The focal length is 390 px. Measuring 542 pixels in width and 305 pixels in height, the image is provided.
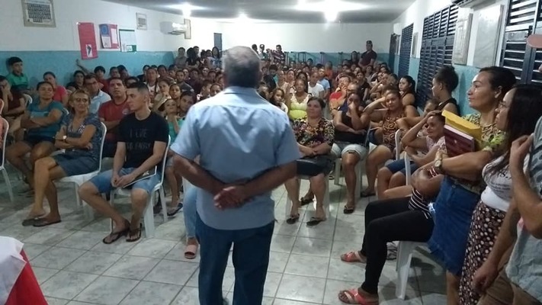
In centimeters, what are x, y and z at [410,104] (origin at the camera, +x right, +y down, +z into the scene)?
(136, -46, 384)

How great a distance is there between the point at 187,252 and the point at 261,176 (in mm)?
1419

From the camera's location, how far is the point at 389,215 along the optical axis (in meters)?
2.29

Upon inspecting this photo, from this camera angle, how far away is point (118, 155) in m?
2.94

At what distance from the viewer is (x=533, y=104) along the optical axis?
136cm

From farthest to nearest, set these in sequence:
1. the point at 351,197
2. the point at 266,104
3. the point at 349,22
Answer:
the point at 349,22
the point at 351,197
the point at 266,104

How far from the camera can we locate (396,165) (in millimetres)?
3176

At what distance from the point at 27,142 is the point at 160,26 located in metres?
7.09

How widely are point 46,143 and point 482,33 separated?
3782 mm

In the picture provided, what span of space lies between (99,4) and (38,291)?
7.36 meters

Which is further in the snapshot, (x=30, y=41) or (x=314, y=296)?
(x=30, y=41)

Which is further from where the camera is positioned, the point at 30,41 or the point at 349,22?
the point at 349,22

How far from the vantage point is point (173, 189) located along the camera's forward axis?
11.4 feet

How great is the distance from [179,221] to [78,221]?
2.72ft

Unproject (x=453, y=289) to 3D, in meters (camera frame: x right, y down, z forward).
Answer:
(0.83, 0.62, 1.79)

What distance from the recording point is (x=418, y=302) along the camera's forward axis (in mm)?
2211

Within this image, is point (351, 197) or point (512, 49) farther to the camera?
point (351, 197)

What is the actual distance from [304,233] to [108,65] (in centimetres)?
636

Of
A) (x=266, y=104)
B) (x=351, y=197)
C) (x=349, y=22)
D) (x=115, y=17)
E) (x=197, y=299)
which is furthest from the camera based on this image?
(x=349, y=22)

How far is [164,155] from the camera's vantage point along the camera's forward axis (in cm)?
301

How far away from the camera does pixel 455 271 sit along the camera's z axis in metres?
1.75

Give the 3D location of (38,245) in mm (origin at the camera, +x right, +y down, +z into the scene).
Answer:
(-1670, 665, 2834)

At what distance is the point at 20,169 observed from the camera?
3836 millimetres
